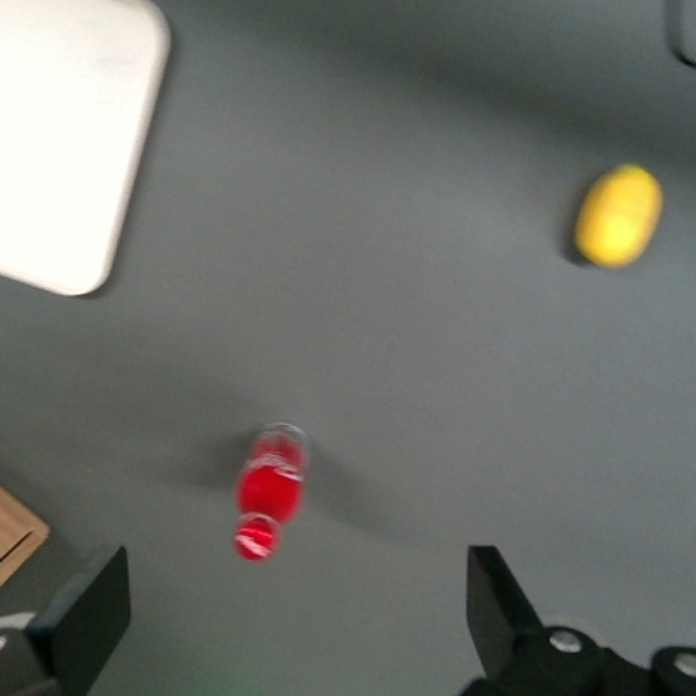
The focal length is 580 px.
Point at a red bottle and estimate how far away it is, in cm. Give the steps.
Location: (271, 475)
Endpoints: (239, 485), (299, 497)
Span in the image = √((299 − 239)² + (497 − 485)²) = 61 px
True span ≈ 5.0 cm
Depth = focal length × true span / span in the image = 580 × 5.0 / 61 = 47.5 cm
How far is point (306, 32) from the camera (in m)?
0.50
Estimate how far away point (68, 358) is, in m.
0.57
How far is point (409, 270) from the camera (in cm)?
54.9
